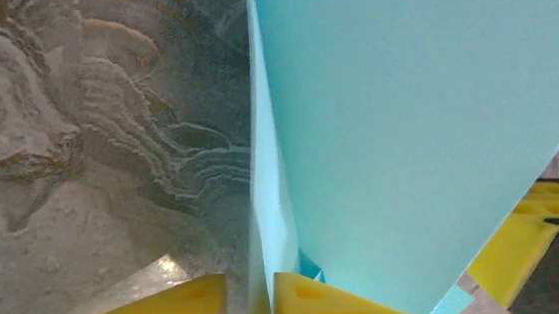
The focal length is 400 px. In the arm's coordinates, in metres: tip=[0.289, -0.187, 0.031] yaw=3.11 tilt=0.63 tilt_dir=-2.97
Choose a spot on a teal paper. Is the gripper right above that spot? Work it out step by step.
Teal paper: at (405, 46)
Spot straight below the gripper: (209, 258)
Error right in the picture: about 0.039 m
Error up in the picture: about 0.055 m
Picture right, in the arm's axes = (cos(yaw), sin(yaw)) = (cos(3.11), sin(3.11)) = (-1.000, 0.032)
Picture up, in the arm's axes = (-sin(yaw), cos(yaw)) = (-0.032, -1.000)
Move = error right * picture right + error up * picture up = 0.039 * (-1.000, 0.032) + 0.055 * (-0.032, -1.000) = (-0.041, -0.054) m
Goal = tip + move = (0.289, -0.187) + (-0.041, -0.054) = (0.248, -0.241) m
Length of the move = sqrt((-0.041)^2 + (-0.054)^2) = 0.068 m
Lined up (within 0.02 m)? 0.068 >= 0.02, so no
